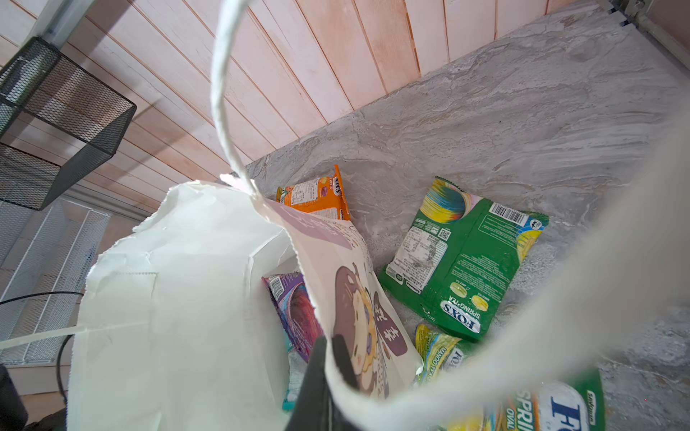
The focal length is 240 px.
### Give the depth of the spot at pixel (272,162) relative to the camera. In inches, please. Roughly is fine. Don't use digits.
Twenty-four inches

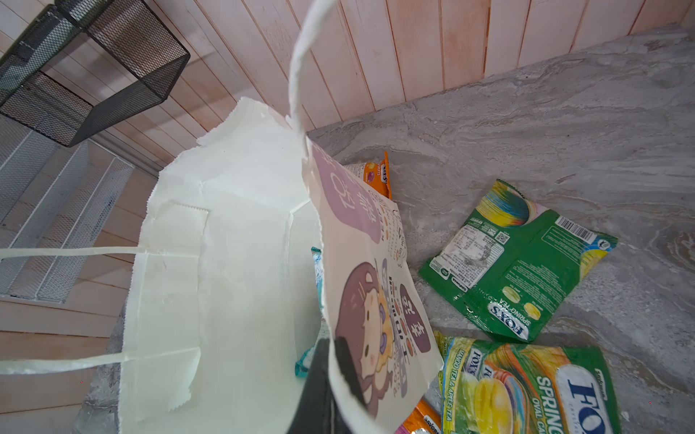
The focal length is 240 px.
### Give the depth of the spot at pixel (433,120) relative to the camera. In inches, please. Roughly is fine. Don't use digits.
Eighteen inches

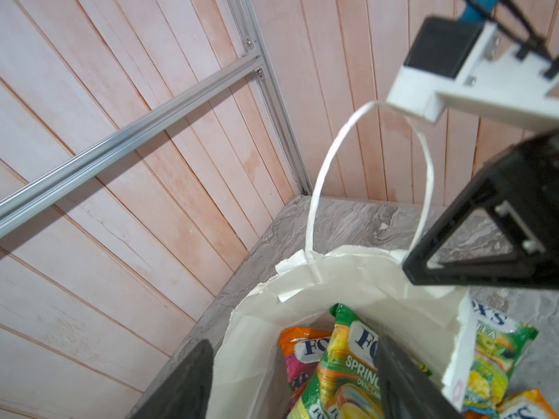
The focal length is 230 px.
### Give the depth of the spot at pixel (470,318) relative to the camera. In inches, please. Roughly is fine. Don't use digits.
Six inches

